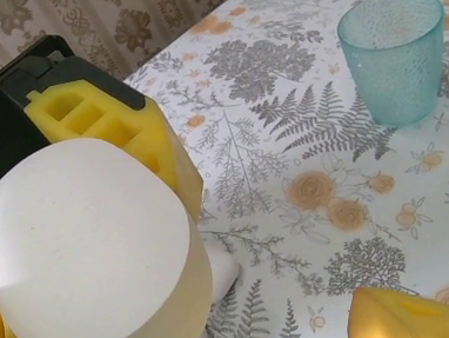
How far apart are the fingertips and the teal cup? [m] Round it. 0.31m
